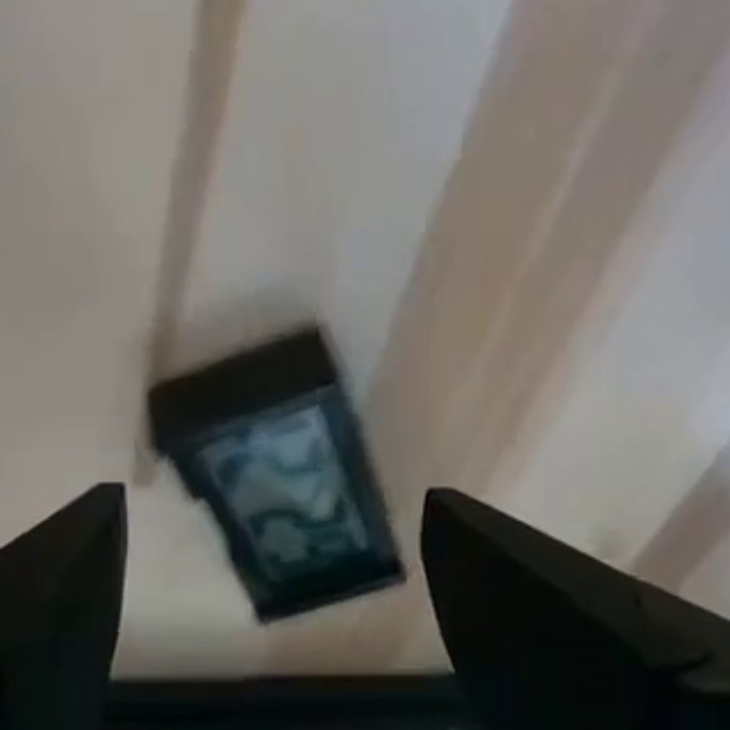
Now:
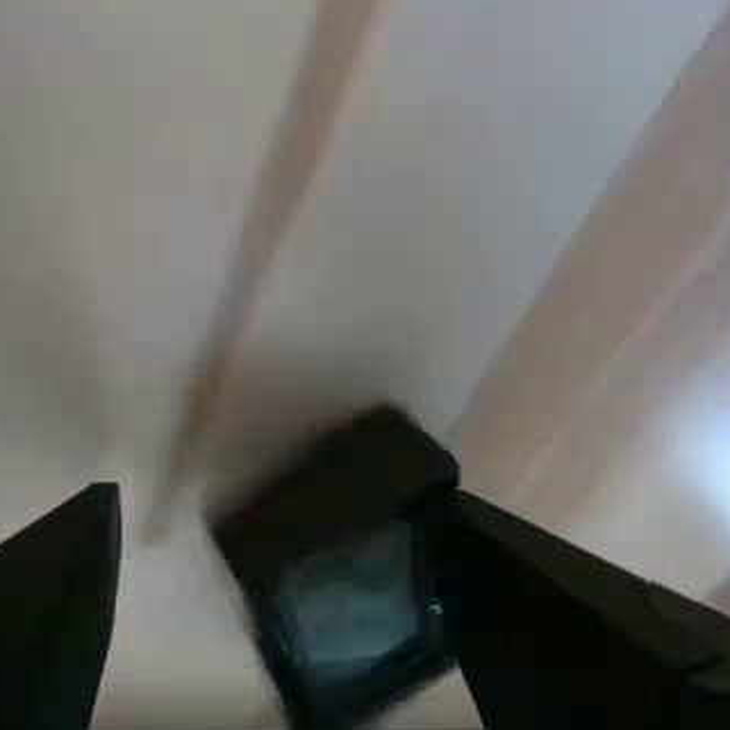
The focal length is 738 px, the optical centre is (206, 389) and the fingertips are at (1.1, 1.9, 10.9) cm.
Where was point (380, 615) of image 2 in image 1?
[309, 508]
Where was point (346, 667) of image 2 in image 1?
[294, 561]
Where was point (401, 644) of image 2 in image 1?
[342, 545]
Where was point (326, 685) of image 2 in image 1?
[282, 579]
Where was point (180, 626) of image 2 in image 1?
[174, 568]
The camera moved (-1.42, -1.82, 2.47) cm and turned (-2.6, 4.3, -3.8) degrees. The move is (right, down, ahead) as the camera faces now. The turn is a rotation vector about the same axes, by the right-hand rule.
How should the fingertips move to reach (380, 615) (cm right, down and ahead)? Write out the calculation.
Same point in image 1: (309, 508)
Lens distortion: small
Without the rotation = (309, 508) rotated by (2.6, -4.3, 3.8) degrees = (246, 478)
Disparity in y = 478 - 615 = -137 px
Pixels from centre = 478 - 389 = 89 px
Depth = (focal length · move down - pixels from centre · move ahead) / disparity = (738 · (-1.82) - 89 · 2.47) / (-137) = (-1343.16 - 219.83) / (-137) = -1562.99 / (-137) = 11.4 cm
Right of the camera = (x - centre x) · depth / focal length = (380 - 206) · 11.4 / 738 = 2.7 cm
Down from the camera = (y - centre y) · depth / focal length = (615 - 389) · 11.4 / 738 = 3.5 cm
Offset = (right, down, depth) - fingertips = (2.7, 3.5, 11.4) - (1.1, 1.9, 10.9) = (1.6, 1.6, 0.5) cm
Between the fingers? maybe
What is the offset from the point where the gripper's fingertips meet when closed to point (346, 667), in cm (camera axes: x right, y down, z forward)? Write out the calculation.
Same point in image 1: (294, 561)
Lens distortion: small
Without the rotation = (294, 561) rotated by (2.6, -4.3, 3.8) degrees = (227, 529)
Disparity in y = 529 - 667 = -138 px
Pixels from centre = 529 - 389 = 140 px
Depth = (focal length · move down - pixels from centre · move ahead) / disparity = (738 · (-1.82) - 140 · 2.47) / (-138) = (-1343.16 - 345.8) / (-138) = -1688.96 / (-138) = 12.2 cm
Right of the camera = (x - centre x) · depth / focal length = (346 - 206) · 12.2 / 738 = 2.3 cm
Down from the camera = (y - centre y) · depth / focal length = (667 - 389) · 12.2 / 738 = 4.6 cm
Offset = (right, down, depth) - fingertips = (2.3, 4.6, 12.2) - (1.1, 1.9, 10.9) = (1.2, 2.7, 1.3) cm
Between the fingers? no
